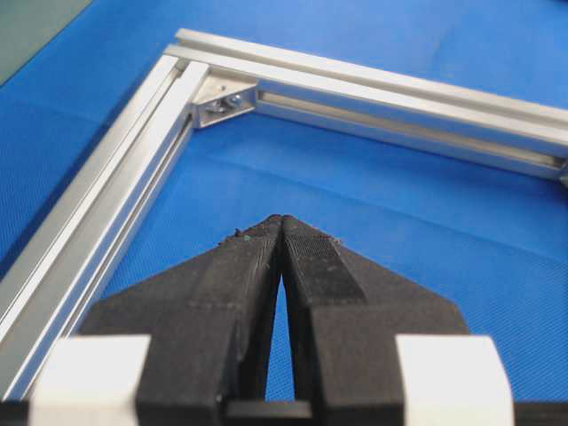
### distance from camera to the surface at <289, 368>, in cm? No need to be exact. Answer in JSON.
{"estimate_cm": 24}

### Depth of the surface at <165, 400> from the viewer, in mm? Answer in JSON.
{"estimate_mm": 62}

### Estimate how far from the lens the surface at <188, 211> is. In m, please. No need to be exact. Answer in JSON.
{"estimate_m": 0.29}

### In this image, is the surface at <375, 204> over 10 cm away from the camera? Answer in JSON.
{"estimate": true}

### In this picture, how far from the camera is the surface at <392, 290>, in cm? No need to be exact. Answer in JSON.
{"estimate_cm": 8}

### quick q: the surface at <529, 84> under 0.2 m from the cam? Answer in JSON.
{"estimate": false}

